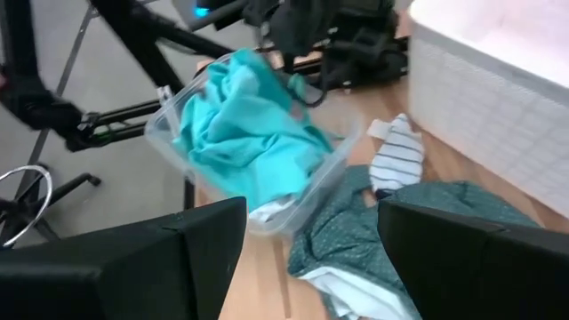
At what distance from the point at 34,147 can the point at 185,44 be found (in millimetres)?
2130

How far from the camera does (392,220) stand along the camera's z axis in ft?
0.331

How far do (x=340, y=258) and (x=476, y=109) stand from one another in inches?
9.77

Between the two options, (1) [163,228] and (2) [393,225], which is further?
(2) [393,225]

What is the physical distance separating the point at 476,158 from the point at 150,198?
152.5 centimetres

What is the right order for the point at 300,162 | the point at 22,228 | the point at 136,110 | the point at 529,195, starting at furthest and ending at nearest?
the point at 22,228 → the point at 136,110 → the point at 529,195 → the point at 300,162

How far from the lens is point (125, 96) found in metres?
2.031

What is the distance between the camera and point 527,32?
484 millimetres

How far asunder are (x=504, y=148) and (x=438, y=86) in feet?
0.371

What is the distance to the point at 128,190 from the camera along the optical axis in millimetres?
1609

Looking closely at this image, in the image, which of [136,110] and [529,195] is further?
[136,110]

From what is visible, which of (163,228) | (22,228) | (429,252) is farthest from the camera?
(22,228)

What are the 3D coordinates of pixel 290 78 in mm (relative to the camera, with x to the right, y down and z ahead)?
(7, -114, 395)

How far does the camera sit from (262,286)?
0.415m

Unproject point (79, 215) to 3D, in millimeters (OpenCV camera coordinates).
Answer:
(-1136, 295, 1583)

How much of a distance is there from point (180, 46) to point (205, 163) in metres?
0.214

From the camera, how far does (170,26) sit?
0.429 m

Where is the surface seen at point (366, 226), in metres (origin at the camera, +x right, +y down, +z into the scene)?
(0.109, 0.087, 0.390)

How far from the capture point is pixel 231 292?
0.419 m

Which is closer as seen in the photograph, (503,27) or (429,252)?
(429,252)

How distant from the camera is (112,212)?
1.553 metres

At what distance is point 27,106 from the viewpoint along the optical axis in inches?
19.63

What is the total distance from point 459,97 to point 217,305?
380mm
